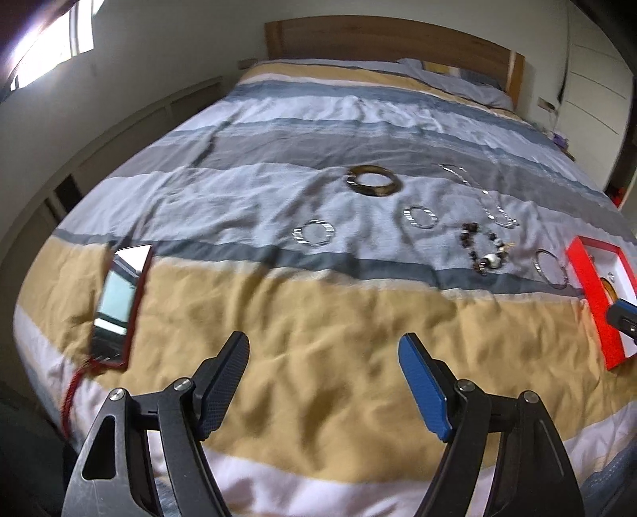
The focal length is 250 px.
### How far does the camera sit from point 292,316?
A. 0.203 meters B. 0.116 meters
A. 0.203 meters

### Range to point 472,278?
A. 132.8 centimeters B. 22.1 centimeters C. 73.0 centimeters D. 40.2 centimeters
B. 22.1 centimeters

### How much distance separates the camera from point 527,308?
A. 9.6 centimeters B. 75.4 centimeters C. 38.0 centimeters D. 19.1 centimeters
D. 19.1 centimeters

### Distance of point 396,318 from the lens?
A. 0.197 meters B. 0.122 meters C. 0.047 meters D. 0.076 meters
A. 0.197 meters

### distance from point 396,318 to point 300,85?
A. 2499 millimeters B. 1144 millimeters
B. 1144 millimeters

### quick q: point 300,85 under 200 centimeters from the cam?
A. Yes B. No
A. Yes

